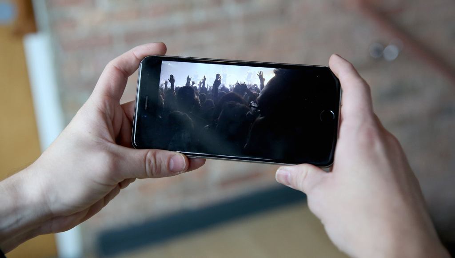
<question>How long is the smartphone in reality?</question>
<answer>5.4 in</answer>
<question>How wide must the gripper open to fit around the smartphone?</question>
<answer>2.6 in</answer>
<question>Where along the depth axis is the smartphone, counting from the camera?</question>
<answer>13.4 in</answer>
